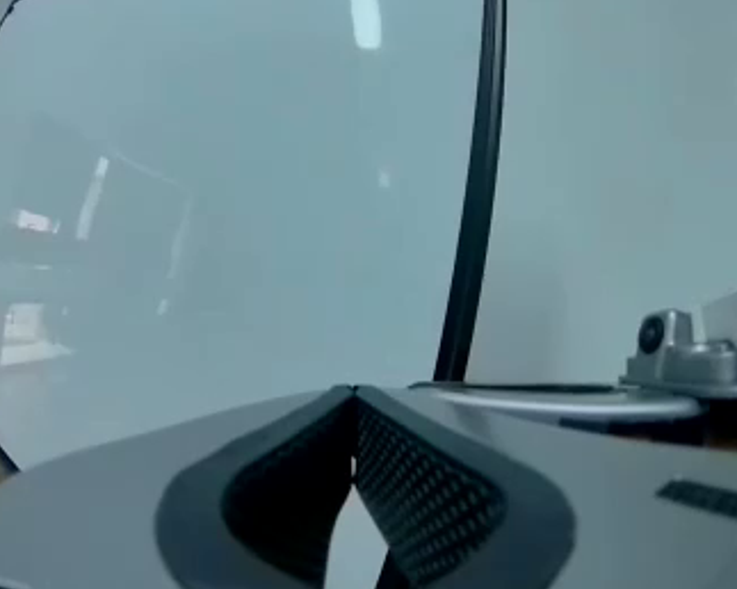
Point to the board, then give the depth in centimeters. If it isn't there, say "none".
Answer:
x=208, y=179, 53.1 cm
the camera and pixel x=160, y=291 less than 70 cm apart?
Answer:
Yes
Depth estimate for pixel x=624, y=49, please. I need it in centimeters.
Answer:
57.1 cm
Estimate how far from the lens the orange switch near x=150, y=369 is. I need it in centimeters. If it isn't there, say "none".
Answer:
none
